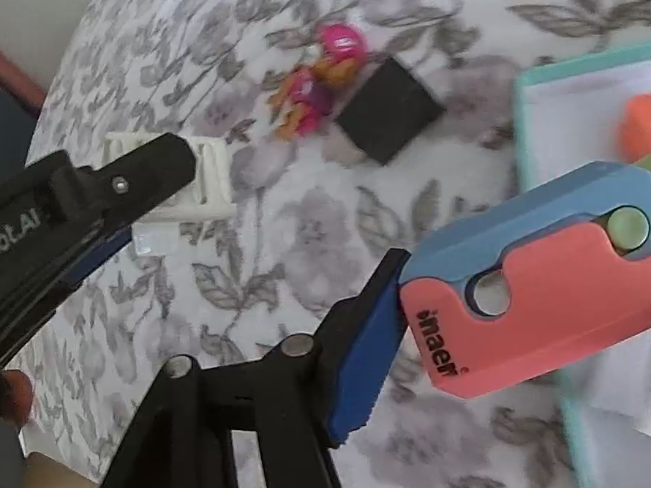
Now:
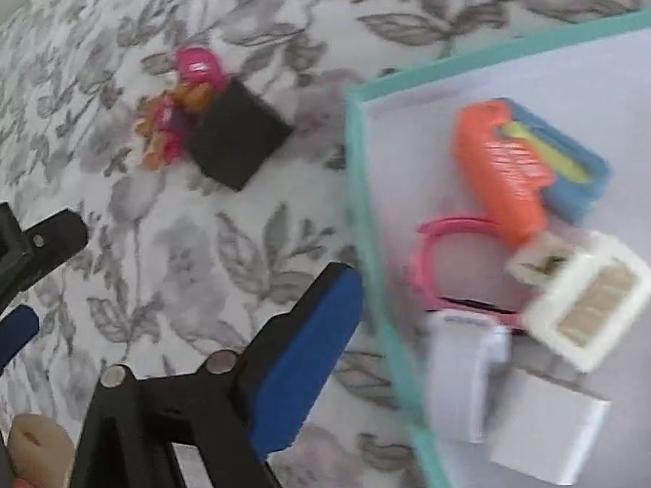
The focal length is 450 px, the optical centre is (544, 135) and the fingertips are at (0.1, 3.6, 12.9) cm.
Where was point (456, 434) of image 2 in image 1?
[616, 406]
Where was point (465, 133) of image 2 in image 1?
[635, 121]
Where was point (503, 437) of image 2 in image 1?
out of view
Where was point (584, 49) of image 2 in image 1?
out of view
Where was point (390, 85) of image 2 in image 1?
[556, 71]
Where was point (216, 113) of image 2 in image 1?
[371, 87]
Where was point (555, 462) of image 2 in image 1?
out of view
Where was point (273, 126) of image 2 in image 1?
[429, 104]
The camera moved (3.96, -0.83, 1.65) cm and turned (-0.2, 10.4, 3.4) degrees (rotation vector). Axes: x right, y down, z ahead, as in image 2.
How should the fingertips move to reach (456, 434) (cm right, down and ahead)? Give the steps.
Same point in image 1: (616, 406)
Lens distortion: too large to triangulate
Depth by eye ≈ 14.1 cm
Right of the camera ≈ -3.4 cm
Down from the camera ≈ 11.4 cm
From the fingertips = (right, down, depth) - fingertips = (-3.4, 11.4, 14.1) - (0.1, 3.6, 12.9) = (-3.5, 7.8, 1.2) cm
Would the fingertips close on that exact spot? no
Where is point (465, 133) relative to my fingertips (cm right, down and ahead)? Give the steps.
Same point in image 1: (635, 121)
Lens distortion: small
With the camera's turn undone = (635, 121) rotated by (0.2, -10.4, -3.4) degrees = (551, 117)
Disparity in x = 551 - 465 = 86 px
Pixels from centre = 551 - 544 = 7 px
Depth = (focal length * move right - pixels from centre * move ahead) / disparity = (450 * 3.96 - 7 * 1.65) / 86 = (1782 - 11.55) / 86 = 1770.45 / 86 = 20.6 cm
Right of the camera = (x - centre x) * depth / focal length = (465 - 544) * 20.6 / 450 = -3.6 cm
Down from the camera = (y - centre y) * depth / focal length = (133 - 135) * 20.6 / 450 = -0.1 cm
From the fingertips = (right, down, depth) - fingertips = (-3.6, -0.1, 20.6) - (0.1, 3.6, 12.9) = (-3.7, -3.7, 7.7) cm
Would the fingertips close on that exact spot? no
